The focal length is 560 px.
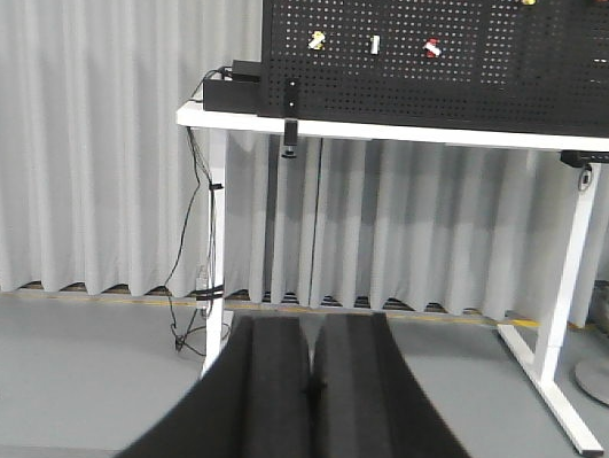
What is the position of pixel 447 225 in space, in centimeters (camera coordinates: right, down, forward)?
(54.3, -1.3, 213.6)

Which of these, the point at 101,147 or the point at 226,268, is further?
the point at 226,268

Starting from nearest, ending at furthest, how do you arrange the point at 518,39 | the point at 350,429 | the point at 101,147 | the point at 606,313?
the point at 350,429
the point at 518,39
the point at 101,147
the point at 606,313

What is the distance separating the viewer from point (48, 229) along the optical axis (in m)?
2.08

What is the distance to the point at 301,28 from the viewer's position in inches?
47.83

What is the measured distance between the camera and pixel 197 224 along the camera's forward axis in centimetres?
212.6

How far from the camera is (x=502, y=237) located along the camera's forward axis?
2.12m

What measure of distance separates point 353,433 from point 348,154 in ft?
6.40

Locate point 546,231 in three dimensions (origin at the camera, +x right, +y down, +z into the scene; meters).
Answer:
(0.907, 0.008, 2.120)

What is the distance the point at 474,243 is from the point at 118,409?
1361mm

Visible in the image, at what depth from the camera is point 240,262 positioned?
2.17m

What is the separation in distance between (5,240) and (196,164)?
0.77 meters

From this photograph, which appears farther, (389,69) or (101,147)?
(101,147)

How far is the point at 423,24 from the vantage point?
1.22 metres

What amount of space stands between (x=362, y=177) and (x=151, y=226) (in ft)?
2.65

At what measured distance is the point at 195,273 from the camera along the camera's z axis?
2.20 meters

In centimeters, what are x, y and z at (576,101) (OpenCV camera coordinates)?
(62.2, -29.2, 128.6)

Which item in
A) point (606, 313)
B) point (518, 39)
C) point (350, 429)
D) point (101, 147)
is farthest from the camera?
point (606, 313)

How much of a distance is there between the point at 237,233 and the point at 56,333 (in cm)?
69.4

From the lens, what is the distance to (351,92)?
4.144 ft

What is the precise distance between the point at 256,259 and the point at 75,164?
73.2 cm

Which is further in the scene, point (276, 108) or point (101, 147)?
point (101, 147)

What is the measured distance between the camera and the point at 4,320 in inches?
77.24
